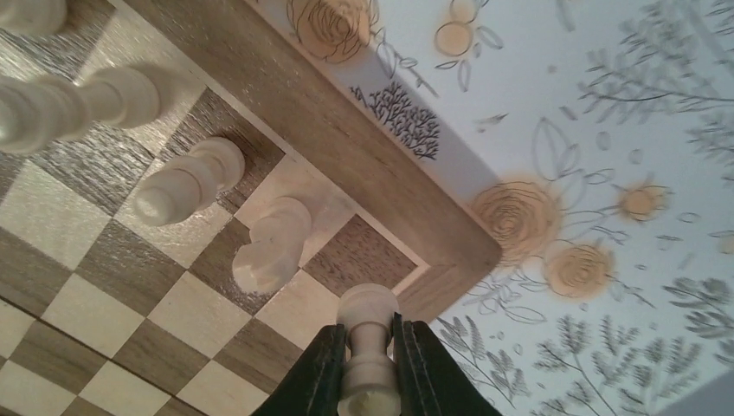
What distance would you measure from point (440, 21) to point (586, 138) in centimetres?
7.2

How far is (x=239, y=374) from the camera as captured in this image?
0.157 metres

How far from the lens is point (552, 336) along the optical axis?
18.0 cm

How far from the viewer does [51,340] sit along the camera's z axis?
0.490 ft

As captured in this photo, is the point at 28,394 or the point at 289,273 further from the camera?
the point at 28,394

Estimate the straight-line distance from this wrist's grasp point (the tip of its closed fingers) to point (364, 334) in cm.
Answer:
0.8

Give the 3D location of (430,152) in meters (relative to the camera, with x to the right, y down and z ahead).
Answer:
(0.024, -0.023, 0.145)

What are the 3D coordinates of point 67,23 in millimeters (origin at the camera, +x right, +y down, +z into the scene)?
(-87, -54, 106)

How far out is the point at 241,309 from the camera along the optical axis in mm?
144

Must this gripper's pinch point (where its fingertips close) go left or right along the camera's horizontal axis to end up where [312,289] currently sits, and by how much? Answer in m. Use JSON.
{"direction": "left", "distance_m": 0.023}

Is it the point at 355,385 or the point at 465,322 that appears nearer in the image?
the point at 355,385

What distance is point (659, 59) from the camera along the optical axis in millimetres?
132

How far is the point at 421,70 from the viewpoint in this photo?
0.134 metres

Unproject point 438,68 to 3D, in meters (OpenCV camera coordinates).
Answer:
(0.025, -0.051, 0.133)

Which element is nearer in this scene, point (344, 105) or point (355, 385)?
point (355, 385)

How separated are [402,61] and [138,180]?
0.099 m

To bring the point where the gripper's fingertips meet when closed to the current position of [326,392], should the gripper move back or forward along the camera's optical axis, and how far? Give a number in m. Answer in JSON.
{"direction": "back", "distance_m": 0.031}

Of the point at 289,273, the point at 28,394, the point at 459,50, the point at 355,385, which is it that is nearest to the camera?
the point at 355,385

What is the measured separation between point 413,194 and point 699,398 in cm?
20.4

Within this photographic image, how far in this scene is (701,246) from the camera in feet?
0.528

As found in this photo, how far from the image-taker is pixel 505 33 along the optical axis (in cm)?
12.9

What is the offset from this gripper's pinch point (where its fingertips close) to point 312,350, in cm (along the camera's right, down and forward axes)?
(-1.3, -0.6, -2.0)

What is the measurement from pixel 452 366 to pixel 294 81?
0.089 metres

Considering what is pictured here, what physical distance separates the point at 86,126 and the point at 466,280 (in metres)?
0.125

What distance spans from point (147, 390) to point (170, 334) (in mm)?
35

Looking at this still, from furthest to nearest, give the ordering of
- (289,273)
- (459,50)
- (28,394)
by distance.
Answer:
(28,394) > (459,50) > (289,273)

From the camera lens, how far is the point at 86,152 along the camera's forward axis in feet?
0.394
